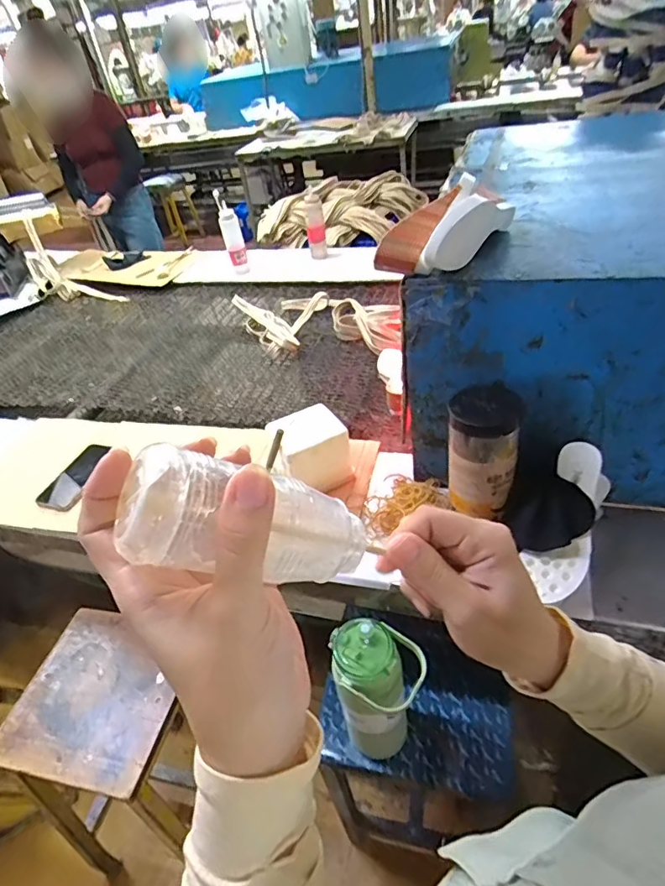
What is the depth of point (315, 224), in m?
1.630
